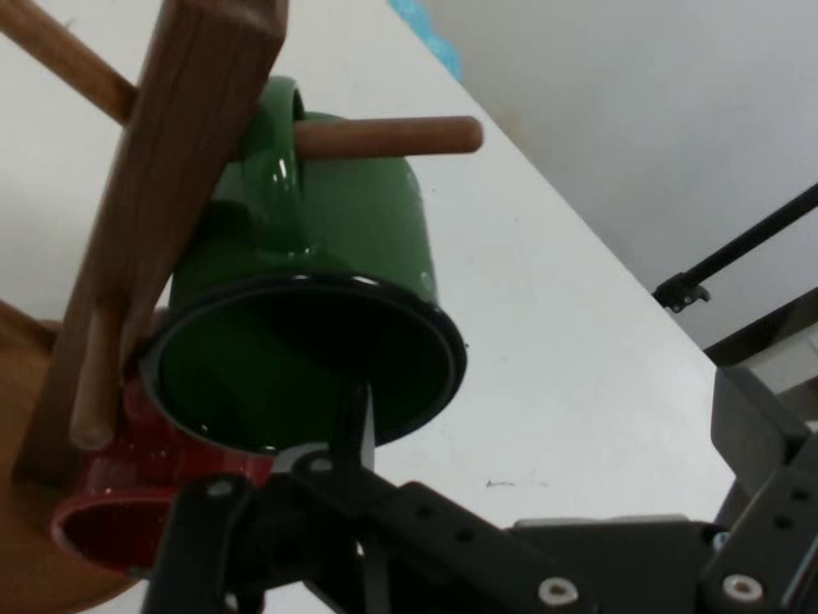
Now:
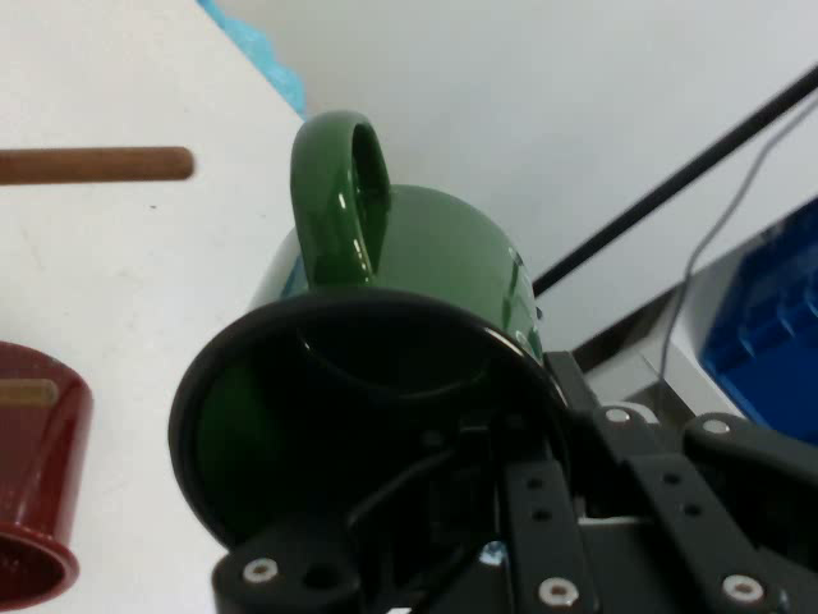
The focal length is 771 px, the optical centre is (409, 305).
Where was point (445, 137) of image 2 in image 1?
[597, 108]
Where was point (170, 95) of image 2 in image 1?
[342, 69]
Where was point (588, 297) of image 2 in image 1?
[750, 279]
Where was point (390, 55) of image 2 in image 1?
[543, 23]
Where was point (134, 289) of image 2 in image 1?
hidden
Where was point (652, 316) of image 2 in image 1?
[817, 301]
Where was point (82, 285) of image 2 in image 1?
hidden
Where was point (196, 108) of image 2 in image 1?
[366, 81]
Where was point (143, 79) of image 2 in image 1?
[317, 54]
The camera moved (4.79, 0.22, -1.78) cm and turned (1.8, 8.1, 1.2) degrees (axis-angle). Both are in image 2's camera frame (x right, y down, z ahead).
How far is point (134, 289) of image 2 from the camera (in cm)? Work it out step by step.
Match in image 1: hidden, so can't triangulate
Estimated depth ~ 51.5 cm
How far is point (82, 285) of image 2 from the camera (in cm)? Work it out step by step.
Match in image 1: hidden, so can't triangulate
Estimated depth ~ 49.3 cm
